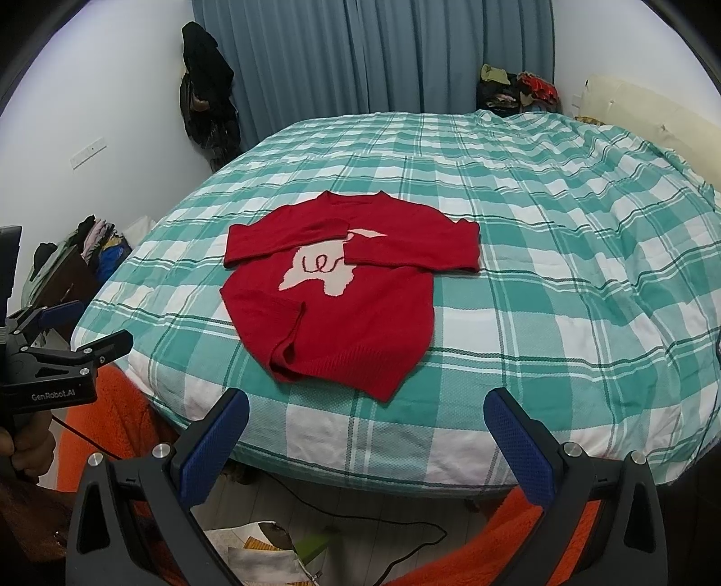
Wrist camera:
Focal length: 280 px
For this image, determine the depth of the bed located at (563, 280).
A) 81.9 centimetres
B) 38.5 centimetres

B

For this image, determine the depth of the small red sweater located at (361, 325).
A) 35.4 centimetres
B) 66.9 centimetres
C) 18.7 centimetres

A

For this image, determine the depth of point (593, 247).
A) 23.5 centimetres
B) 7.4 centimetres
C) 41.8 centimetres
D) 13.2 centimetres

C

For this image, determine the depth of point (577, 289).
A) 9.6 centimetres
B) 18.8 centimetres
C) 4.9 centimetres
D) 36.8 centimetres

D

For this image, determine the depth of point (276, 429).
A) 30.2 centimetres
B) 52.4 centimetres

A

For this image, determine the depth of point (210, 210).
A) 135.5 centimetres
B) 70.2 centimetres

B

